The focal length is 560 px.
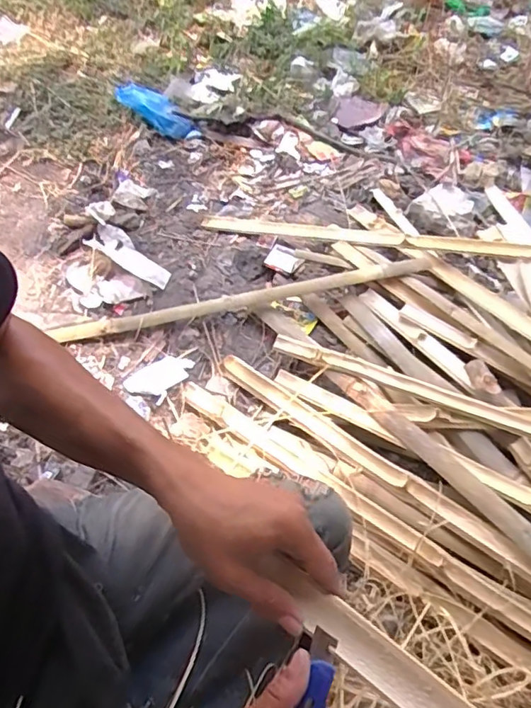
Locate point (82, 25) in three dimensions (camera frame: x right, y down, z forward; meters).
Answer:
(-0.525, -0.943, 1.594)

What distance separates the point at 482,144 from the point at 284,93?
1.793 feet

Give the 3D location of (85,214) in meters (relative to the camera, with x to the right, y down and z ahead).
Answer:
(-0.396, -0.307, 1.221)

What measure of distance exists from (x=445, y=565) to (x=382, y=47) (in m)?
1.480

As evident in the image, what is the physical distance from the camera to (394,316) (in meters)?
1.076

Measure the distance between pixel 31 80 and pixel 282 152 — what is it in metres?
0.687

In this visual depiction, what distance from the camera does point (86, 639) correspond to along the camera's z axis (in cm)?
53.9

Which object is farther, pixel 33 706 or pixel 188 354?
pixel 188 354

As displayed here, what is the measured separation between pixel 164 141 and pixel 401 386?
87.1 centimetres

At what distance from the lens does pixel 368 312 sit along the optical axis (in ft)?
3.575

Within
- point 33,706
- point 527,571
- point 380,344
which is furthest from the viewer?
point 380,344

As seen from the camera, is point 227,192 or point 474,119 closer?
point 227,192

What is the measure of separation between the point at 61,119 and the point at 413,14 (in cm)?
111.3

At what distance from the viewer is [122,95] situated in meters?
1.407

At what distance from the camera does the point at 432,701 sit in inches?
14.06

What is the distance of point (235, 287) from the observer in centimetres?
115.9

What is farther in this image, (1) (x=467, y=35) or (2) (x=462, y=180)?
(1) (x=467, y=35)

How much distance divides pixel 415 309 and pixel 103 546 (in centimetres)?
71.2

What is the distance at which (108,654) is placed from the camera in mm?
545

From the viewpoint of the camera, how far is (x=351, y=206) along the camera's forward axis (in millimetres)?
1314

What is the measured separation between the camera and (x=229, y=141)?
4.593 ft

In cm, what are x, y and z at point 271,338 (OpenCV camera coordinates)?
(1.2, -3.0, 108.8)

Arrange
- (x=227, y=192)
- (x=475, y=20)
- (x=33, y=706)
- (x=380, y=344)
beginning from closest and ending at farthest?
1. (x=33, y=706)
2. (x=380, y=344)
3. (x=227, y=192)
4. (x=475, y=20)
